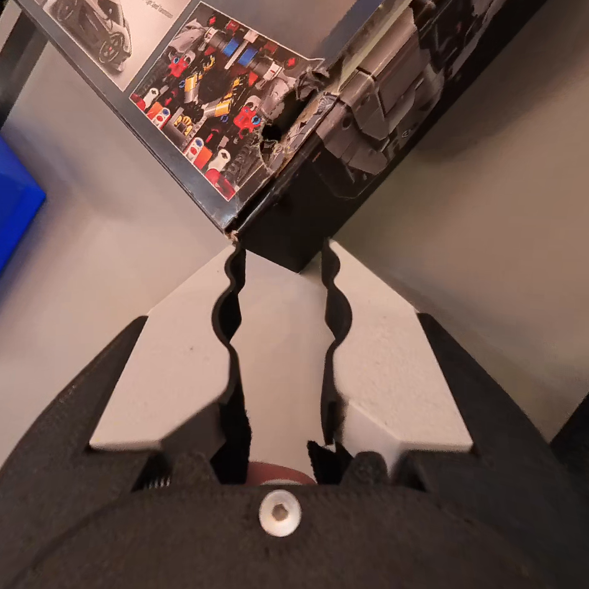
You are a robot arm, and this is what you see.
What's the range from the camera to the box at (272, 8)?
13.5 centimetres.
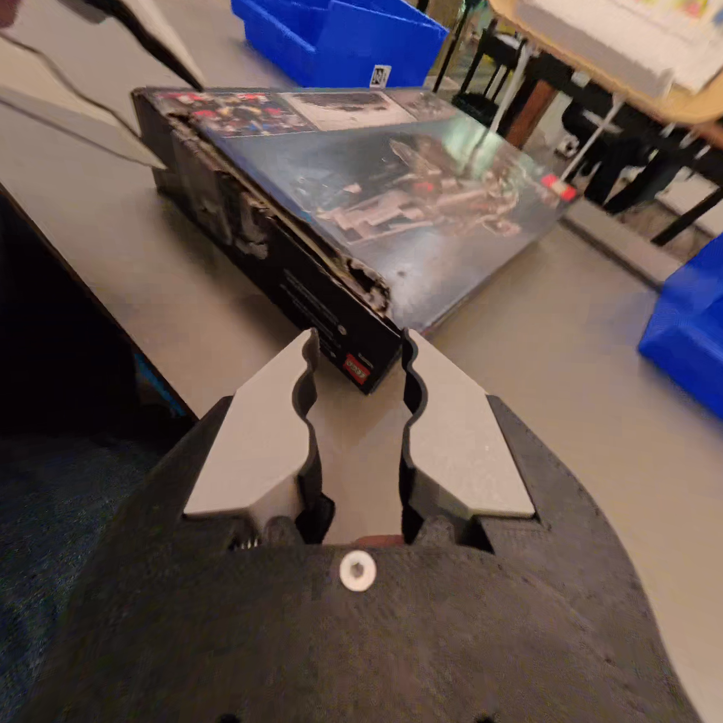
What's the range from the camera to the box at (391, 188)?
24.5 centimetres.
